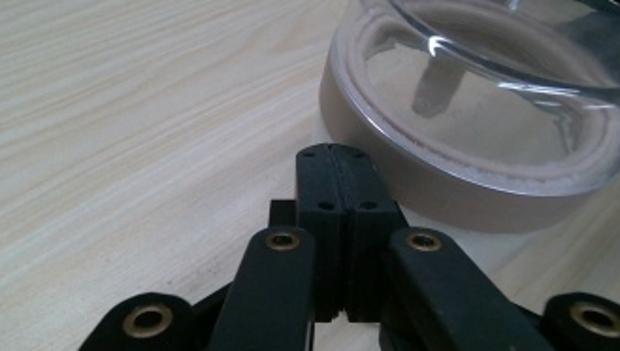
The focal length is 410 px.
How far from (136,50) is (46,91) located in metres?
0.055

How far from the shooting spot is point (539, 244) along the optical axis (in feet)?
0.634

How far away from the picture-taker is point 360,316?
0.085 meters

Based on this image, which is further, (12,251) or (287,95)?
(287,95)

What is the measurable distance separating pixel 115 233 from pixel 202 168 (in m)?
0.047

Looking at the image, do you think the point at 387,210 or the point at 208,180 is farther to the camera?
the point at 208,180

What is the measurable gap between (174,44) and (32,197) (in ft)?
0.398

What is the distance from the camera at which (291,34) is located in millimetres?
267

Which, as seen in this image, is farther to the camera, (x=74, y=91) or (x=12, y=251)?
(x=74, y=91)

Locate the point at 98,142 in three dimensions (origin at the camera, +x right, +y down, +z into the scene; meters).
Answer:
(-0.101, -0.016, 0.193)

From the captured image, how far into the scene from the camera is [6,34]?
23.0 centimetres

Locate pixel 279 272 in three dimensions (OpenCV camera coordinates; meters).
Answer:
(-0.005, 0.016, 0.067)

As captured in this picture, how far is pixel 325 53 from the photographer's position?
0.260 m

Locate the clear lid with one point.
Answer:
(504, 74)

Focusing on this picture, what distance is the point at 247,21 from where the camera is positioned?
270 millimetres

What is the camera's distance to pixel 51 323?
5.59 inches

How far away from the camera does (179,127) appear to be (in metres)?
0.206

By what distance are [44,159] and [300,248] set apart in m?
0.164
